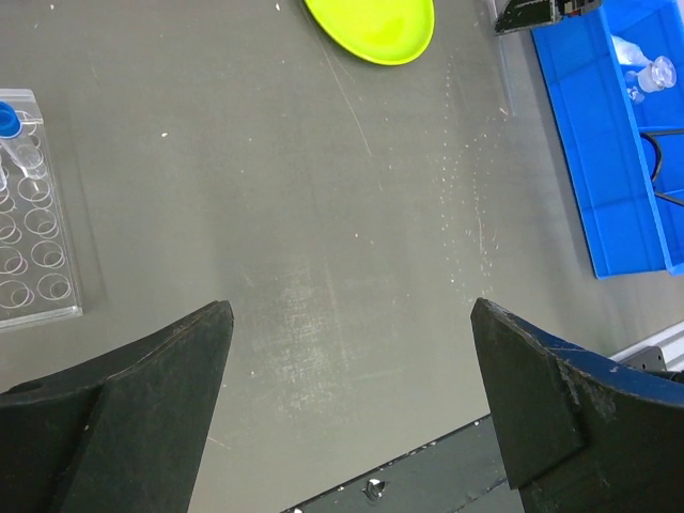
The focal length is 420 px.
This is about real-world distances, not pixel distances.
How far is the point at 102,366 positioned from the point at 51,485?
26mm

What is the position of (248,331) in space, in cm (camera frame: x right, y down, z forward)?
(-7.3, 5.5, 30.9)

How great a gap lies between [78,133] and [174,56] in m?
0.093

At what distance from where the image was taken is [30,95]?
0.243 metres

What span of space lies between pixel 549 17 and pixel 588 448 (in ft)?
1.526

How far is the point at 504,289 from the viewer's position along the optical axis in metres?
0.437

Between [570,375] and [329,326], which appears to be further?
[329,326]

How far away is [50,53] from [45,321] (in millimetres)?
177

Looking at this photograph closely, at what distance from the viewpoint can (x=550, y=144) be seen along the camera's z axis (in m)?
0.513

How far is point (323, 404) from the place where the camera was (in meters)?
0.327

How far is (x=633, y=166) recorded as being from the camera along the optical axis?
1.479 ft

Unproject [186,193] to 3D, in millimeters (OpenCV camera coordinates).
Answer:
(-117, -46, 303)

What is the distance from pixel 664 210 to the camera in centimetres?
58.7

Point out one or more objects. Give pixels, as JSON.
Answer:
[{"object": "clear plastic tube rack", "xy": [37, 246]}]

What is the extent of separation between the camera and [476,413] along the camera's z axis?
0.395 m

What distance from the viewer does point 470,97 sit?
1.500 ft

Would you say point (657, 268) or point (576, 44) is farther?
point (576, 44)

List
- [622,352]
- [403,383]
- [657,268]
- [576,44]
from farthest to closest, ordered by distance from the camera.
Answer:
[622,352], [576,44], [657,268], [403,383]
